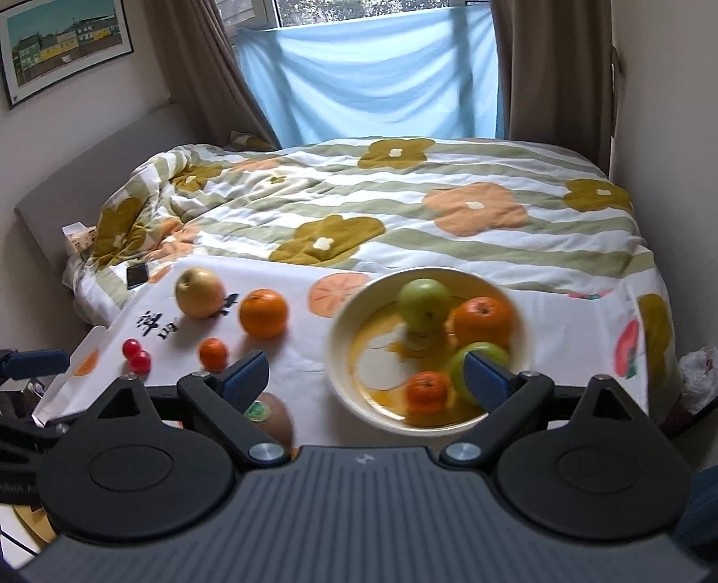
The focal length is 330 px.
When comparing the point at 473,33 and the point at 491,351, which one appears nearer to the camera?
the point at 491,351

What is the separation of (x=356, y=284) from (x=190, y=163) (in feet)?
4.422

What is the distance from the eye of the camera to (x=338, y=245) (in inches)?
32.83

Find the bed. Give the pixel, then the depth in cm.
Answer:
[404,215], 86.0 cm

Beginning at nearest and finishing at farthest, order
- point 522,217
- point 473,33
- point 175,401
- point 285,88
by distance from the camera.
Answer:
point 175,401 → point 522,217 → point 473,33 → point 285,88

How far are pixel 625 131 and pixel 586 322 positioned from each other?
1.109 m

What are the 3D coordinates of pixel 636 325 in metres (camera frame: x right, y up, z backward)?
(0.281, -0.052, -0.256)

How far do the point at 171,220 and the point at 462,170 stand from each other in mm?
1023

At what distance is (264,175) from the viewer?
119.8 cm

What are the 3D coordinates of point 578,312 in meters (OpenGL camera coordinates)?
(0.245, -0.043, -0.323)

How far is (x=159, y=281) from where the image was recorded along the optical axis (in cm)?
50.7

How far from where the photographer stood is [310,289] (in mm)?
434

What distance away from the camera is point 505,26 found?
97.6 centimetres

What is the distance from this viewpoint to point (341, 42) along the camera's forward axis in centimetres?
131.2

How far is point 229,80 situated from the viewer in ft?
4.721

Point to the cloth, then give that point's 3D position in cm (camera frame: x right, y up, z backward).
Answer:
[292, 354], at (-7.7, -8.7, -35.4)

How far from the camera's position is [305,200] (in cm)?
105.3

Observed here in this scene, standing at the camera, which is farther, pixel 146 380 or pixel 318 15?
pixel 318 15

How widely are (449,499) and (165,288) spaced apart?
565 millimetres
